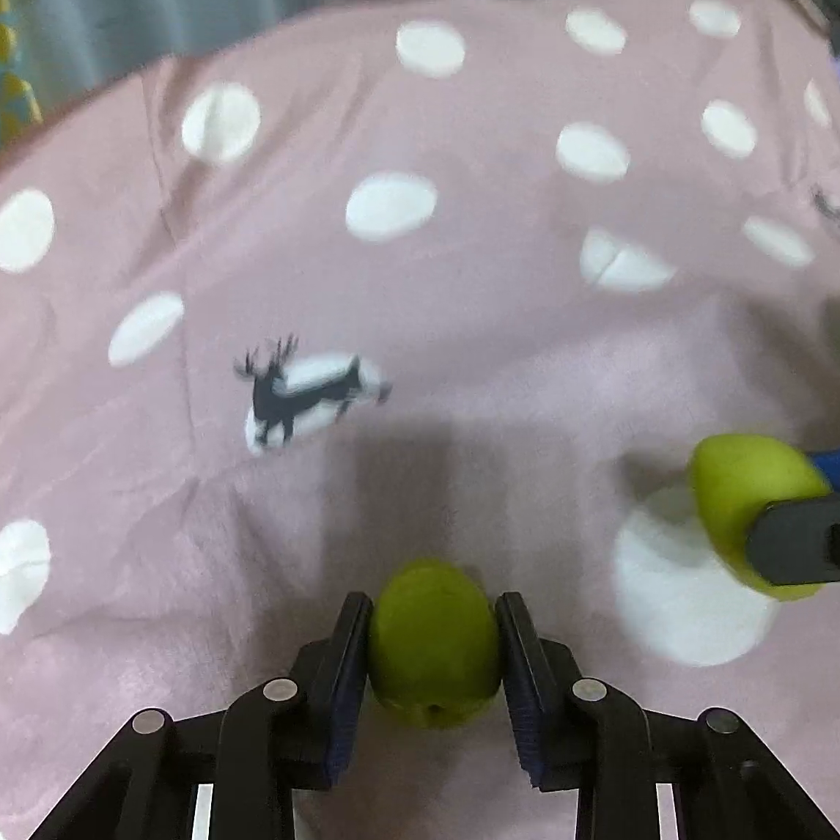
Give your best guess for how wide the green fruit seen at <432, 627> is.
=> 3.0 centimeters
